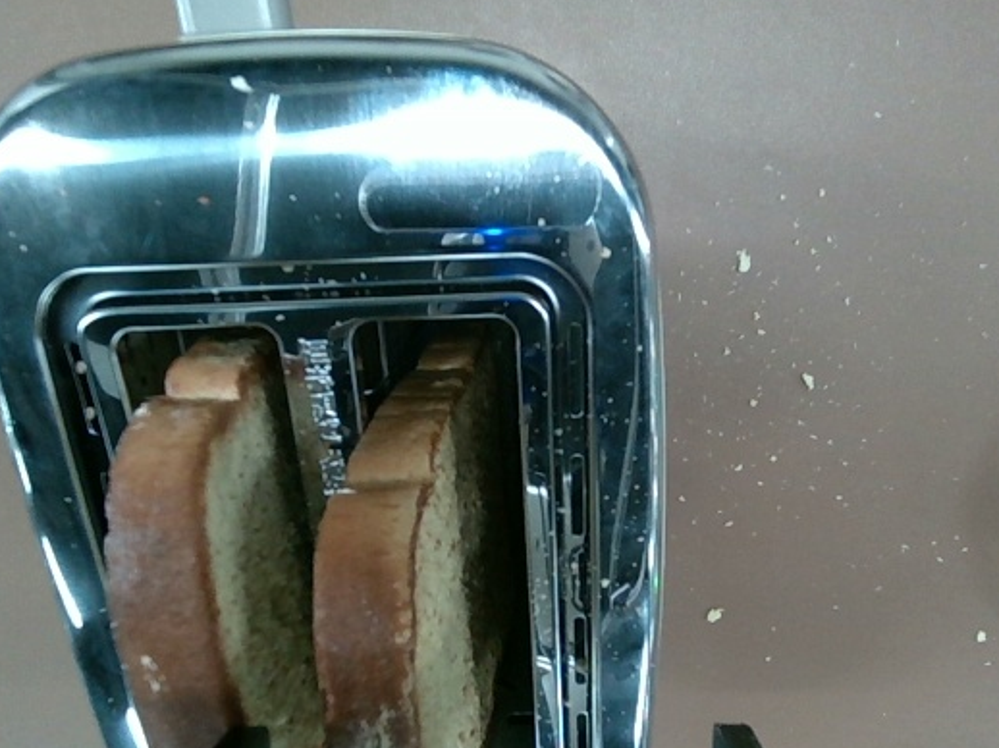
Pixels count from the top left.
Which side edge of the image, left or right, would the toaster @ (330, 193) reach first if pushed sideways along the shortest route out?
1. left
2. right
1.
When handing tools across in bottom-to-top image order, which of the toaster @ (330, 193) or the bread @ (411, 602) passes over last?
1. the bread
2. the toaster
2.
